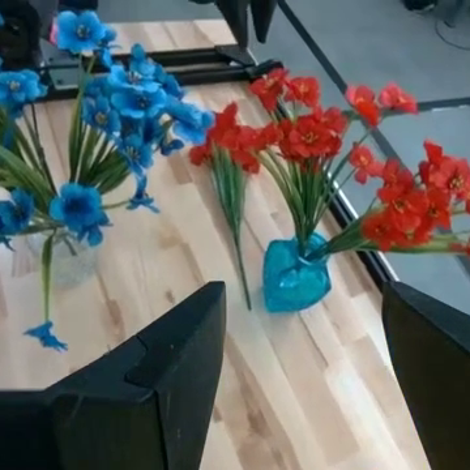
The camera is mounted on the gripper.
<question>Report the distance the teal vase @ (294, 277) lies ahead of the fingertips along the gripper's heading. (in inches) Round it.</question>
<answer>13 inches</answer>
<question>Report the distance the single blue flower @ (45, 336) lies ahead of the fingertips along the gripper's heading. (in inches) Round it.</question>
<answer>6 inches</answer>
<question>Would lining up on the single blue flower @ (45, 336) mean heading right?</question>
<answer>no</answer>
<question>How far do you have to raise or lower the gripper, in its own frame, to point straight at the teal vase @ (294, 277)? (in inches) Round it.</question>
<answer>6 inches down</answer>
